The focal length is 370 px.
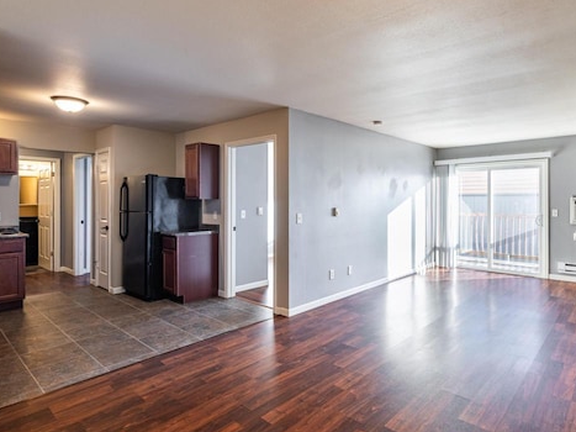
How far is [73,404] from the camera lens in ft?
8.64

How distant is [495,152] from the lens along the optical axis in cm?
629

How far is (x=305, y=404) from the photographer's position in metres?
2.48

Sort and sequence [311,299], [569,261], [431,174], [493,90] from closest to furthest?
[493,90], [311,299], [569,261], [431,174]

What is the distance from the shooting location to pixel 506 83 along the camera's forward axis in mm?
3105

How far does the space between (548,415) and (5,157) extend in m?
6.34

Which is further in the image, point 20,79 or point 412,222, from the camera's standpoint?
point 412,222

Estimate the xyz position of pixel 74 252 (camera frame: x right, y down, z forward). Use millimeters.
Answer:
(-3763, 635, 7053)

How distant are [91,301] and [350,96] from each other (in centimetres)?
421

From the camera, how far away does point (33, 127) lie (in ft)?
18.0

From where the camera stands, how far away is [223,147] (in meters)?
5.10

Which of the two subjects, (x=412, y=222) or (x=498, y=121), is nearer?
(x=498, y=121)

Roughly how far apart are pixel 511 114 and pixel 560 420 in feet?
11.3

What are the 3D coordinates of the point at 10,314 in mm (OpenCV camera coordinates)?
(-3220, 1140, 4742)

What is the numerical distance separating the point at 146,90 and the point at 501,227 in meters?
6.05

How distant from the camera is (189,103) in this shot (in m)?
4.15

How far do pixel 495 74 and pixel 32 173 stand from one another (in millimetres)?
8519

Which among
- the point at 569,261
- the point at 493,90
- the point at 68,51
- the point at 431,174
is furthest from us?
the point at 431,174

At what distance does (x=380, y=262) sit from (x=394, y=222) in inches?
29.9

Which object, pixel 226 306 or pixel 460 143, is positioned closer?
pixel 226 306

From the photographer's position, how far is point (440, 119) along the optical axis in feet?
15.1

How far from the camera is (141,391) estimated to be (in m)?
2.75

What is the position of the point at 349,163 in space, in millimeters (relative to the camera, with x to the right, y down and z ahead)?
(886, -743, 5086)
